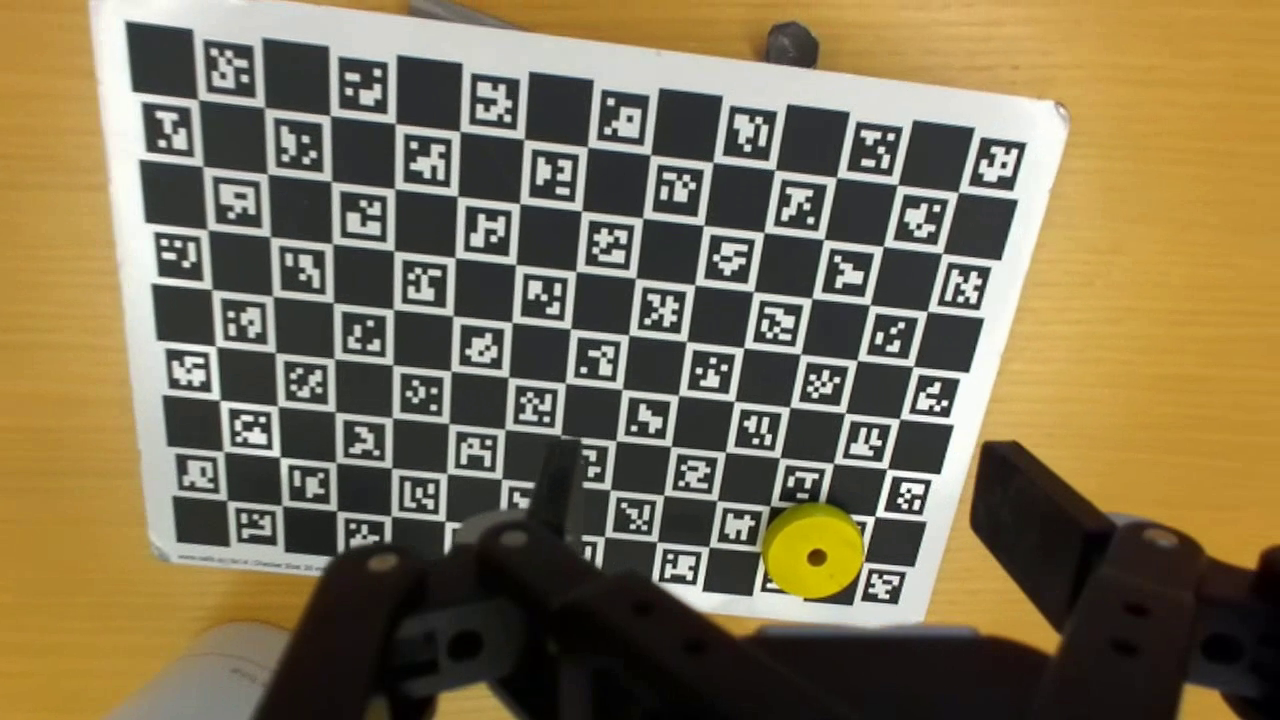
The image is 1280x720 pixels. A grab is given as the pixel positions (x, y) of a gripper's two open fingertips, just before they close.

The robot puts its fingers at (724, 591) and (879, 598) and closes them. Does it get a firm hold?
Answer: No

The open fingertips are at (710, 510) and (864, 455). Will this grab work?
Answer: No

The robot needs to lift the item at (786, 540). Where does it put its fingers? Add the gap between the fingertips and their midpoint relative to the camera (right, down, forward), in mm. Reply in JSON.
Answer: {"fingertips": [[737, 570], [885, 517]], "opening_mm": 59, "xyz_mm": [63, 68, 277]}

